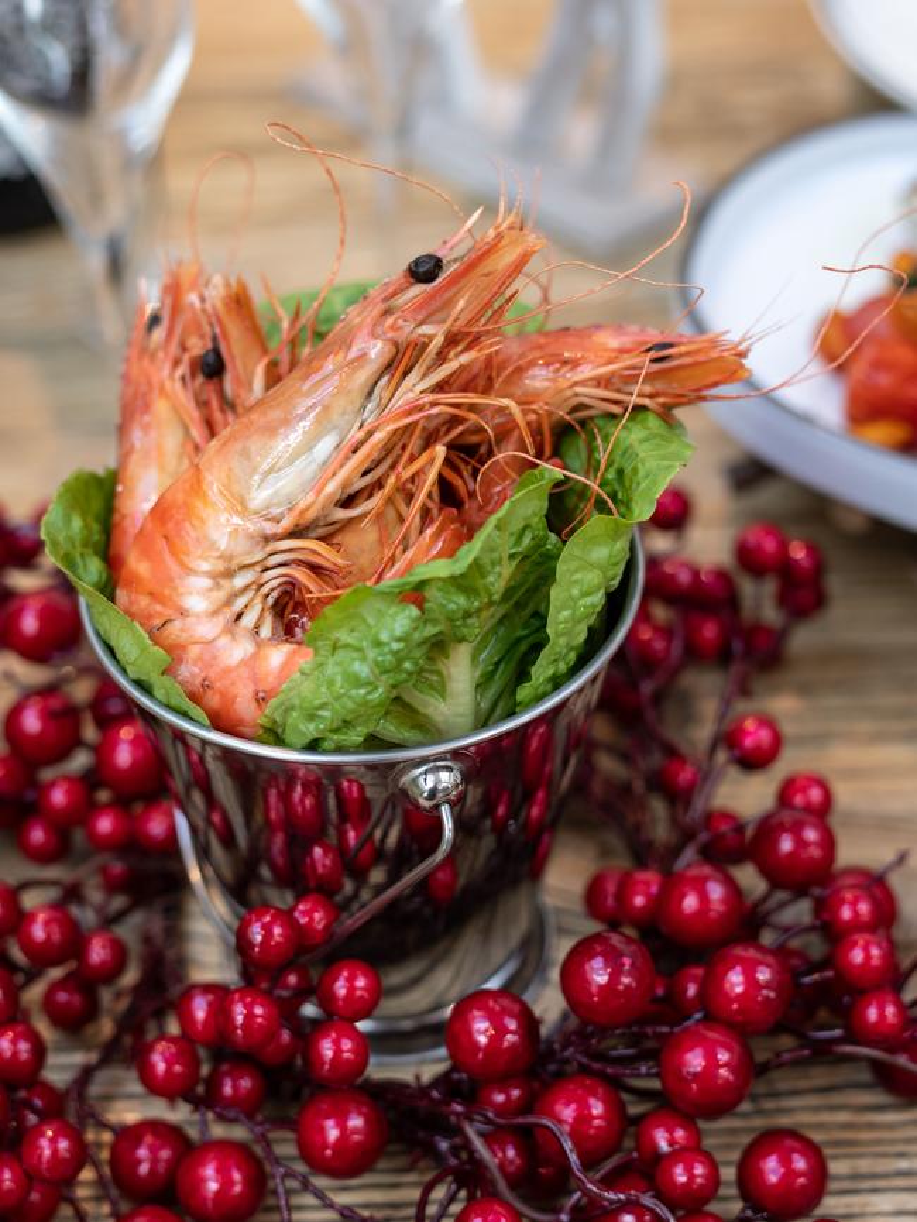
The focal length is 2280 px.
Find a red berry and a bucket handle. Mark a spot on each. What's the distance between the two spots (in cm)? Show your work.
Red berry: pixel (608, 979), depth ≈ 39.4 cm
Bucket handle: pixel (418, 790), depth ≈ 37.8 cm
Gap in the image plane ≈ 4.7 cm
Depth gap = 39.4 - 37.8 = 1.6 cm
Straight-line distance = sqrt(gap in the image plane^2 + depth gap^2) = sqrt(4.7^2 + 1.6^2) = 5.0 cm
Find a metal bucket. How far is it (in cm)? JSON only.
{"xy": [395, 838], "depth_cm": 39.4}
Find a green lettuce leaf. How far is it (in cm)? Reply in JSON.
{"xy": [95, 584], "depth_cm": 40.9}
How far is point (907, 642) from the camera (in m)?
0.525
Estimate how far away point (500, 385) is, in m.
0.411
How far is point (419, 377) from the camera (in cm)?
40.5
